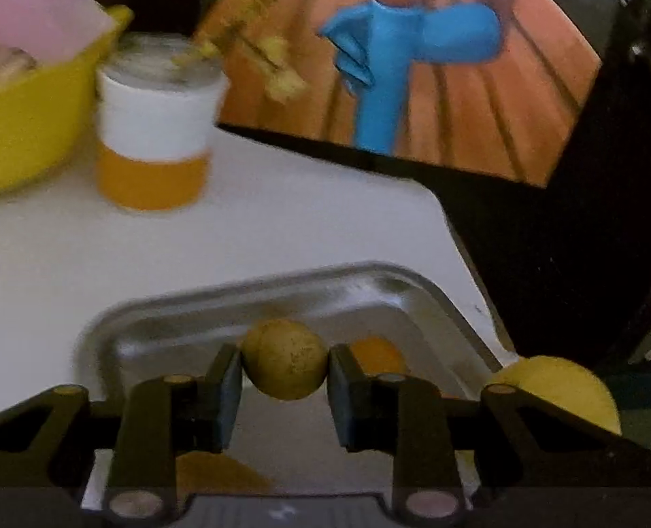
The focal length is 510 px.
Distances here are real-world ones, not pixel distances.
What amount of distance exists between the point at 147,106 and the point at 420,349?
0.210 metres

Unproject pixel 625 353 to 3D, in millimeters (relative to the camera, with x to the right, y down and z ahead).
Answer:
(501, 153, 724)

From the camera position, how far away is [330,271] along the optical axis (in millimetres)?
291

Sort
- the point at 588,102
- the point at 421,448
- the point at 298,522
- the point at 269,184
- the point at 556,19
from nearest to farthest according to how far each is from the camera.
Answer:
the point at 298,522
the point at 421,448
the point at 269,184
the point at 556,19
the point at 588,102

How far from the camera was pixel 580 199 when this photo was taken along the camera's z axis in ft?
2.676

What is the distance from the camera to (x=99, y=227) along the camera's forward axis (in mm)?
300

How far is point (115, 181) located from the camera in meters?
0.306

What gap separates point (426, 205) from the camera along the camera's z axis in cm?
43.6

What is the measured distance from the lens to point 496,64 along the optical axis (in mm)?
650

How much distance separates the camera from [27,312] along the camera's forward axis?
23.1 cm

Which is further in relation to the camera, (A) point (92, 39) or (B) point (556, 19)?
(B) point (556, 19)

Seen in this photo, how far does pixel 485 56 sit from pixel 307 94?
258 mm

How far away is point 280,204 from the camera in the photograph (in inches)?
14.78

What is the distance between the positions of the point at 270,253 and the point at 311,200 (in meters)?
0.080

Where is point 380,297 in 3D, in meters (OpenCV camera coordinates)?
(0.033, 0.020, 0.297)

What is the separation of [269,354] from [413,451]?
0.255ft

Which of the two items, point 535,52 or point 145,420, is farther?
point 535,52

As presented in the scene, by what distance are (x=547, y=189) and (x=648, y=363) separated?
2.346 feet

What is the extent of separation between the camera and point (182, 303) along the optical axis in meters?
0.251

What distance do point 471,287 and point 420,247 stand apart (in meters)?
0.051

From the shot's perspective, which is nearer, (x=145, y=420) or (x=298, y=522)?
(x=298, y=522)

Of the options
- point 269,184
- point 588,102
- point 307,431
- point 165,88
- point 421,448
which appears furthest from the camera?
point 588,102

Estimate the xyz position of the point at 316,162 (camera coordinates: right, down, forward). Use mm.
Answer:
(-8, -92, 451)
